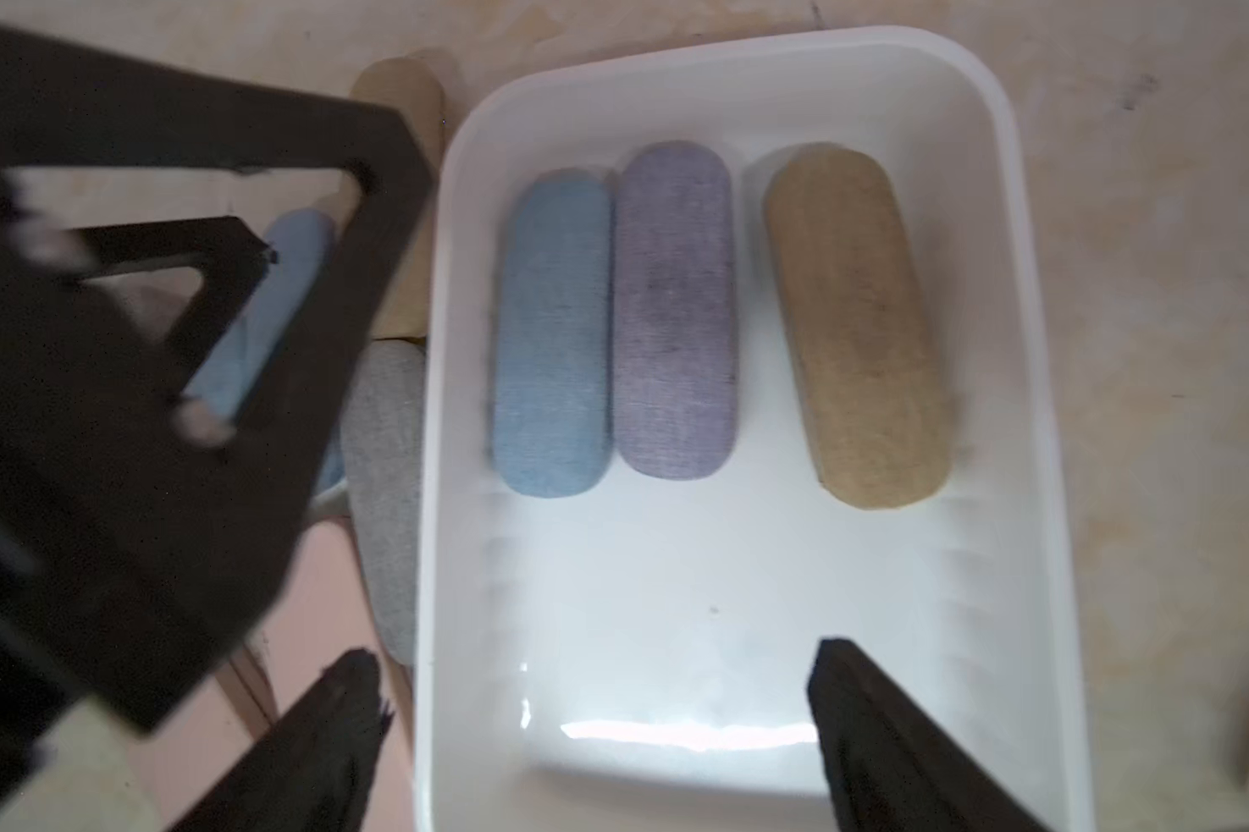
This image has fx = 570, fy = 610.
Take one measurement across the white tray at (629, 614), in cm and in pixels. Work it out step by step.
Actual span ≈ 25.5 cm
Edge pixels: (425, 493), (1056, 438)
Span in the image = √((1056 − 425)² + (493 − 438)²) = 633 px
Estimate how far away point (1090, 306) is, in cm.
28.4
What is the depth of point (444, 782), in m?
0.246
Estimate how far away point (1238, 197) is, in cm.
27.9
